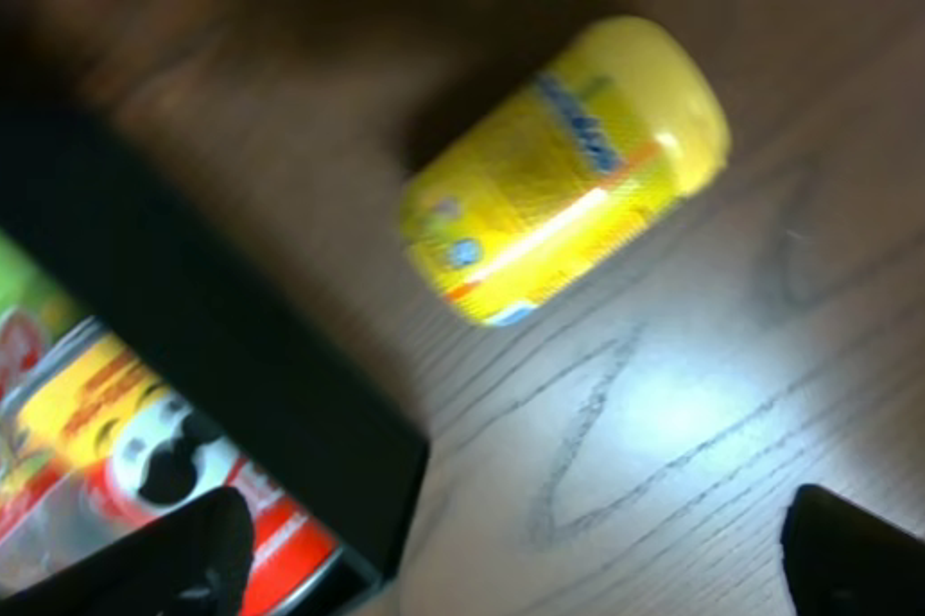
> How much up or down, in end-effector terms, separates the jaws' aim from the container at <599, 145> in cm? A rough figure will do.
It's 5 cm up.
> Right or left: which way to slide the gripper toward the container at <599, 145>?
I'm going with right.
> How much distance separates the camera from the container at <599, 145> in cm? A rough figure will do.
That's 16 cm.
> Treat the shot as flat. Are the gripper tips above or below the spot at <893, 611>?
In the shot, the gripper tips are above the spot at <893, 611>.
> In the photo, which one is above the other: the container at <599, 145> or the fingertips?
The container at <599, 145> appears above the fingertips in the photo.
